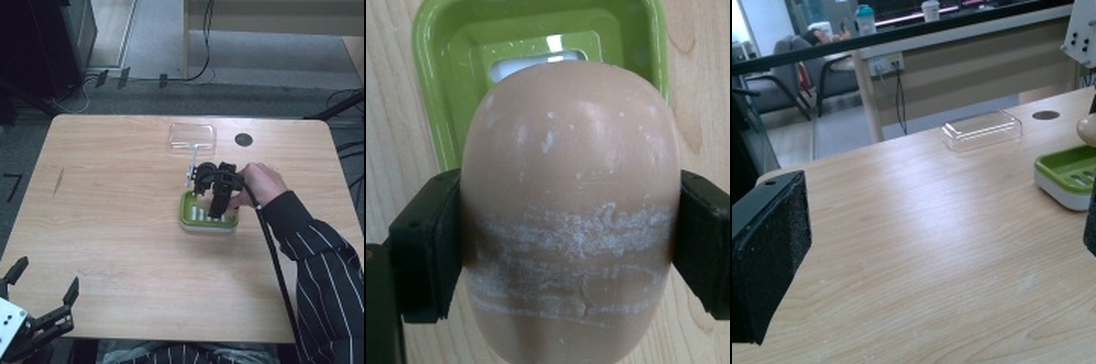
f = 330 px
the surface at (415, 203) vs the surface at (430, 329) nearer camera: the surface at (415, 203)
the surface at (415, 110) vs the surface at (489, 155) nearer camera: the surface at (489, 155)
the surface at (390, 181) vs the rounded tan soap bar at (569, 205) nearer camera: the rounded tan soap bar at (569, 205)
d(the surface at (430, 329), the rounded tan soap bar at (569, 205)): 14.4 cm
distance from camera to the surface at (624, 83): 6.9 cm
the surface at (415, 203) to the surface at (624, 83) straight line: 5.2 cm
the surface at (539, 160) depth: 6.6 cm
